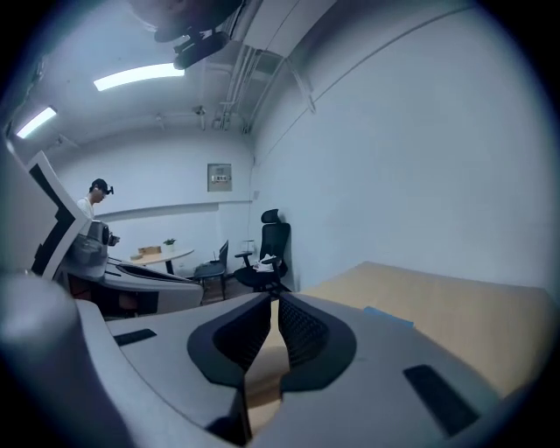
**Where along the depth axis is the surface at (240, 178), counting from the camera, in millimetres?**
approx. 2357 millimetres

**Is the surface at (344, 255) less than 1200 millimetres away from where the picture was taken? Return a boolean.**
true

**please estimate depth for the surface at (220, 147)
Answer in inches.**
approx. 84 inches

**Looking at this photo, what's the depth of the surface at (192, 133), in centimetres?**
approx. 188 centimetres

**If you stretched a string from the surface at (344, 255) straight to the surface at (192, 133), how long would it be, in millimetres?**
approx. 2979 millimetres

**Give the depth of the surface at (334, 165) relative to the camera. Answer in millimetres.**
approx. 881 millimetres

